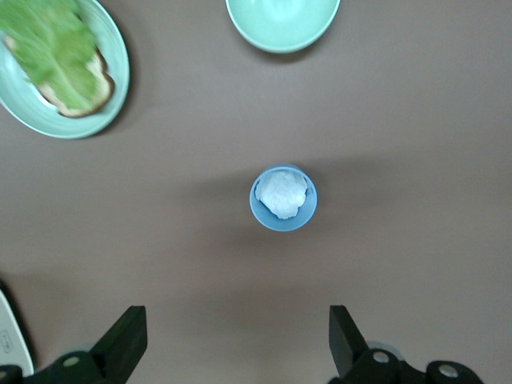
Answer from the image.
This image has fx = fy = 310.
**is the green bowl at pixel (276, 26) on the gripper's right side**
yes

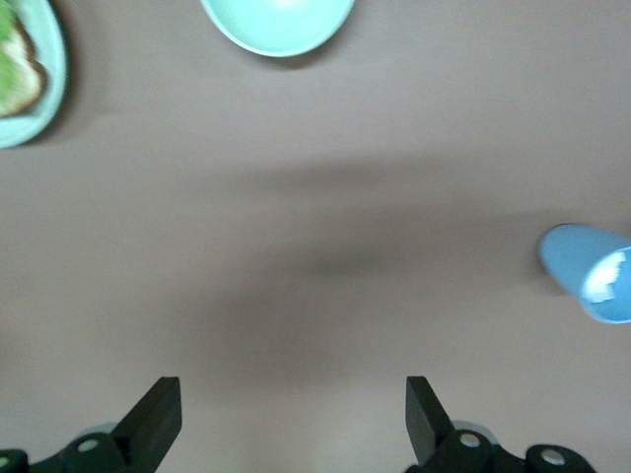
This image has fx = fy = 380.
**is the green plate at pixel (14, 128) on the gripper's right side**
no

